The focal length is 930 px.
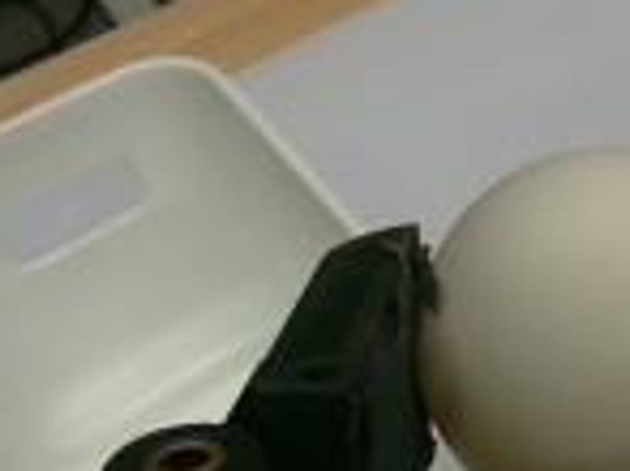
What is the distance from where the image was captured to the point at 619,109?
0.347 meters

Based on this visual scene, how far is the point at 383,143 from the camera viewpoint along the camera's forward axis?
1.191 ft

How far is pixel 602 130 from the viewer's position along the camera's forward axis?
1.123 ft

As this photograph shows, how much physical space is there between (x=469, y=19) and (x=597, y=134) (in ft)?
0.302

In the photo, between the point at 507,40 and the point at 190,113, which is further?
the point at 507,40

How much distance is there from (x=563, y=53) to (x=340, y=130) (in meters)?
0.097

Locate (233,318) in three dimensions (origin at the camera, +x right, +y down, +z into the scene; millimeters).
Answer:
(-25, 27, 312)

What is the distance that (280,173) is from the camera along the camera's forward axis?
9.43 inches

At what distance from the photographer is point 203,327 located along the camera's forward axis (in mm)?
311

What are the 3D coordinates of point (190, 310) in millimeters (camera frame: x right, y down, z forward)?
(-38, 24, 309)

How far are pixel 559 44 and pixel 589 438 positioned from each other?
1.087 feet

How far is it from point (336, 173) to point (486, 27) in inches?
3.91

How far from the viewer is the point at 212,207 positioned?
0.952 ft

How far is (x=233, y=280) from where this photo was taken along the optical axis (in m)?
0.309

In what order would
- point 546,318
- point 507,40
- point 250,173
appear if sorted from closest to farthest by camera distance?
1. point 546,318
2. point 250,173
3. point 507,40

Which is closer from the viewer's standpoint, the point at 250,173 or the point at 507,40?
the point at 250,173

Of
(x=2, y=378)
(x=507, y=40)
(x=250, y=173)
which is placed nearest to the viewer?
(x=250, y=173)

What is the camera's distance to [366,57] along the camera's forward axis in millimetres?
399

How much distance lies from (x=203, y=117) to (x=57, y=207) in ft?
0.419

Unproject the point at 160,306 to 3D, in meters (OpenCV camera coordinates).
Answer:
(-0.046, 0.022, 0.305)

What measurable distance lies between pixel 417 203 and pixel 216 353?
0.089 meters

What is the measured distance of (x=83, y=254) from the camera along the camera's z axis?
0.286m

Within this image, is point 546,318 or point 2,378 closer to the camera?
point 546,318
